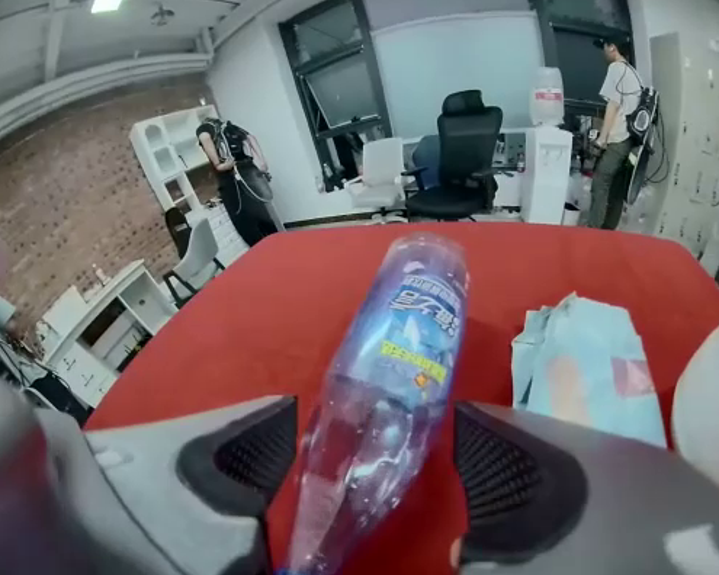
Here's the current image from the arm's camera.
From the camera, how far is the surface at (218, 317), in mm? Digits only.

285

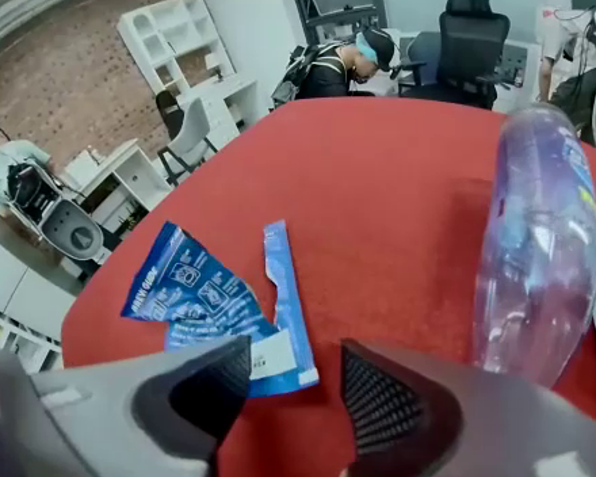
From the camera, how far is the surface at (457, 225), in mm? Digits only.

133

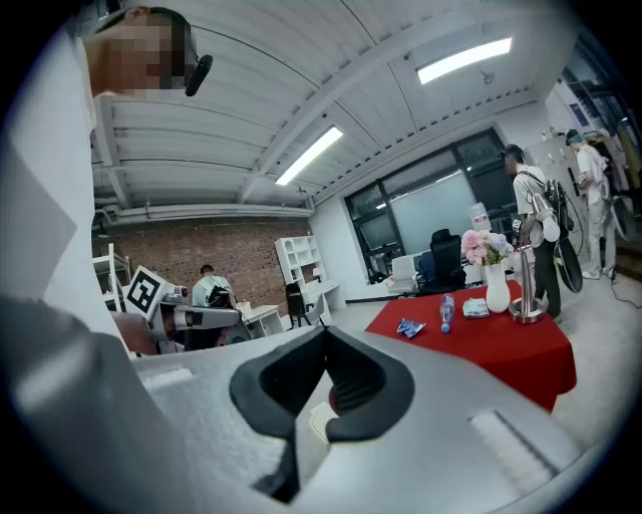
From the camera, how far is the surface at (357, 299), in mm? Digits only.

3524

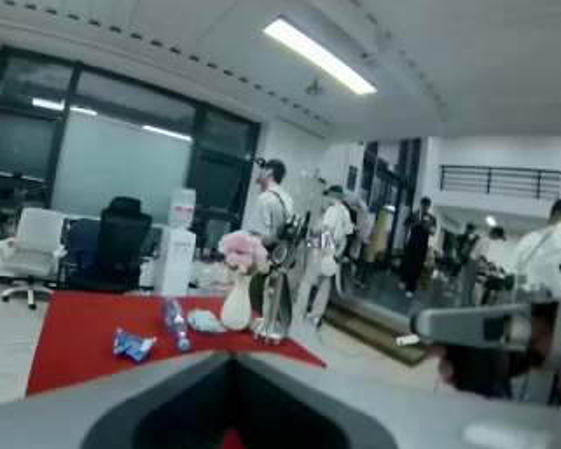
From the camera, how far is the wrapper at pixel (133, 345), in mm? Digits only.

584

